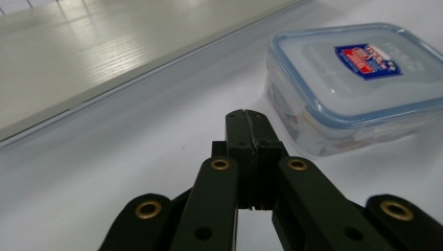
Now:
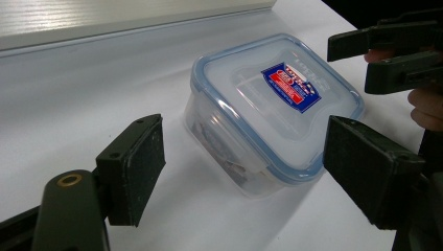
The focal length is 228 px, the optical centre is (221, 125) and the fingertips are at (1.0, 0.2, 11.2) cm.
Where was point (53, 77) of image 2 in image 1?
[135, 108]
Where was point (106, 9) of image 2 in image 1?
[164, 43]
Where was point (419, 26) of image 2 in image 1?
out of view
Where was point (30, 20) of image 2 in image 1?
[114, 67]
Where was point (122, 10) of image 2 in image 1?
[177, 40]
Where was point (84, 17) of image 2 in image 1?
[149, 54]
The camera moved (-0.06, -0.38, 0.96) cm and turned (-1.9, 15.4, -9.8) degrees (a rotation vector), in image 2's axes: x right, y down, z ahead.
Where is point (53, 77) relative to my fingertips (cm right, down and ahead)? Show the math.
In image 1: (135, 108)
Lens distortion: small
With the camera's turn undone = (135, 108) rotated by (1.9, -15.4, 9.8) degrees = (61, 75)
Shift in x = 61 - 53 = 8 px, too small to triangulate
Depth by eye ≈ 14.9 cm
Right of the camera = (x - centre x) * depth / focal length = (53 - 221) * 14.9 / 228 = -11.0 cm
Down from the camera = (y - centre y) * depth / focal length = (77 - 125) * 14.9 / 228 = -3.1 cm
From the fingertips = (right, down, depth) - fingertips = (-11.0, -3.1, 14.9) - (1.0, 0.2, 11.2) = (-12.0, -3.3, 3.7) cm
Would the fingertips close on that exact spot? no
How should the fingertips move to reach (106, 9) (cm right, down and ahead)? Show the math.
In image 1: (164, 43)
Lens distortion: small
With the camera's turn undone = (164, 43) rotated by (1.9, -15.4, 9.8) degrees = (110, 10)
Shift in x = 110 - 106 = 4 px, too small to triangulate
Depth by eye ≈ 19.1 cm
Right of the camera ≈ -9.8 cm
Down from the camera ≈ -9.8 cm
From the fingertips = (right, down, depth) - fingertips = (-9.8, -9.8, 19.1) - (1.0, 0.2, 11.2) = (-10.8, -10.0, 7.9) cm
Would the fingertips close on that exact spot? no
